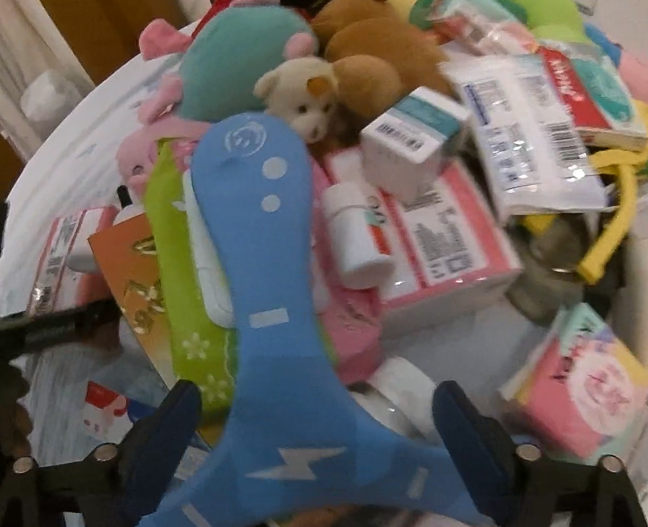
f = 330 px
1. Point to a pink pack, then give the depth in centimetres.
(x=445, y=244), 16.6 centimeters
2. Find the distance between the surface at (x=445, y=510) and the camera.
about 11.5 centimeters
3. Find a blue three-armed toy and give the pixel.
(x=269, y=302)
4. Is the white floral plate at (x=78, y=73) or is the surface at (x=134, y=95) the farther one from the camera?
not in this picture
5. Which one's further back, the surface at (x=88, y=376) or the small cream bear?
the surface at (x=88, y=376)
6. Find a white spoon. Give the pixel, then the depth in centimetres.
no white spoon in view
7. Let me know whether the surface at (x=427, y=312) is farther from the camera than 33 centimeters.
no
